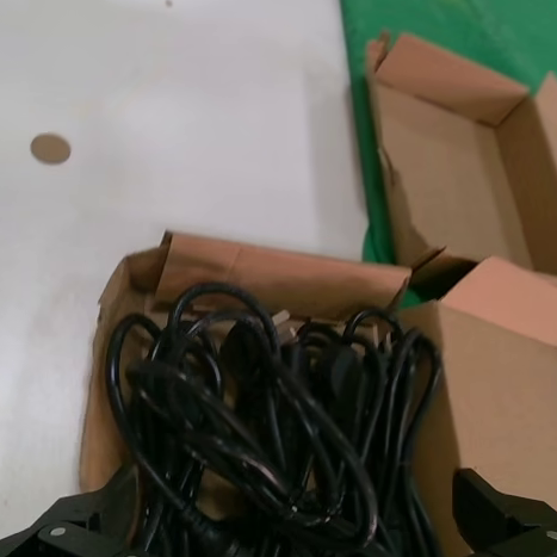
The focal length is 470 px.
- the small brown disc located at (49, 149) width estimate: 2.6 cm
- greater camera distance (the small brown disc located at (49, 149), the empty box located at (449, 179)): the empty box
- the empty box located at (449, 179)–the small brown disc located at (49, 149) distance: 36.9 cm
